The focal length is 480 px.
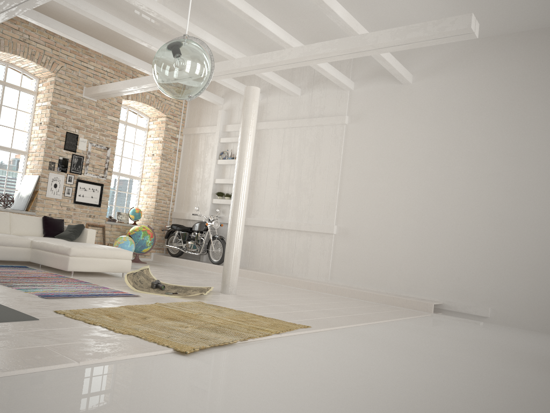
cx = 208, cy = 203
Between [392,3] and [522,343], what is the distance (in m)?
5.22

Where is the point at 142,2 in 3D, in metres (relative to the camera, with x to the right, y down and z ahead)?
(-0.99, -2.98, 7.11)

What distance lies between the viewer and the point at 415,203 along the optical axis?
865cm

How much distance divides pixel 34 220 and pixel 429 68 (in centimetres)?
762

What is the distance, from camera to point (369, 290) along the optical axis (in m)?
8.86

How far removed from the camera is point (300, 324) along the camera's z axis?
16.5ft

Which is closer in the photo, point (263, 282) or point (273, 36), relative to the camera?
point (273, 36)

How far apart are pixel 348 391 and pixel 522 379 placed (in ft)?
6.34

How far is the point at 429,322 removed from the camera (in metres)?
6.80

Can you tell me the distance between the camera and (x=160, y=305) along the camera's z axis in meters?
5.14

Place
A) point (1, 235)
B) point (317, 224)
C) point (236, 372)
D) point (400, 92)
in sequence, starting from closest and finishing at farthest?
point (236, 372)
point (1, 235)
point (400, 92)
point (317, 224)

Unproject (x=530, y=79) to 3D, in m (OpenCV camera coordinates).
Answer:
(5.18, -2.01, 7.72)

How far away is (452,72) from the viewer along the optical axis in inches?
336

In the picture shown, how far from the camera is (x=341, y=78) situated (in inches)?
367

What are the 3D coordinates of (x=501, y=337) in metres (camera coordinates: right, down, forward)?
(3.74, 1.71, 6.11)

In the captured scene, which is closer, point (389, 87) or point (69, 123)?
point (389, 87)

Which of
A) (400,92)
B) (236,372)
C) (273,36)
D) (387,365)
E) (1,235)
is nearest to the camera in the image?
(236,372)

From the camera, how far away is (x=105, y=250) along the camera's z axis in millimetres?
7182

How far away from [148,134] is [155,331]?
30.8 feet

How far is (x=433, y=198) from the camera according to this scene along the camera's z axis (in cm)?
846

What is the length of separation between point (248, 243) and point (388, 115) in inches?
159

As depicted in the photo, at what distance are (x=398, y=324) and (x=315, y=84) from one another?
5873 mm

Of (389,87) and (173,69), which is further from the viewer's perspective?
(389,87)
